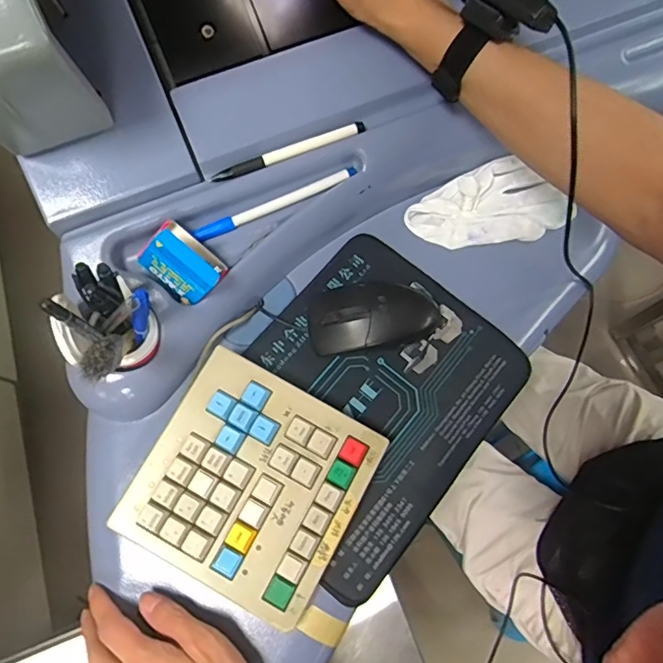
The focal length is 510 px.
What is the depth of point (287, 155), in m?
0.41
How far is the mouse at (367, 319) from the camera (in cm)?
43.4
